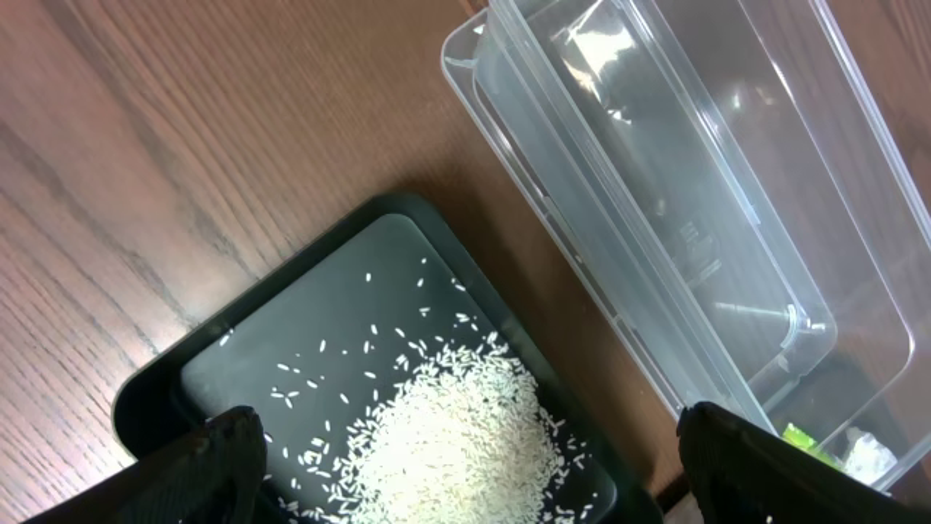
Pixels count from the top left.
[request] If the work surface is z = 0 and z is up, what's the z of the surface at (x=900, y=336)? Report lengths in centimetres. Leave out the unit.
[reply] 0.0
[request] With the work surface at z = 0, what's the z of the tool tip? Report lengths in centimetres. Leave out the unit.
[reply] 19.7
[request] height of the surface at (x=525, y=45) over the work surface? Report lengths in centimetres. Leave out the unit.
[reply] 10.1
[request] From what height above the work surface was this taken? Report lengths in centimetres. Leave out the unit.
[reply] 28.9
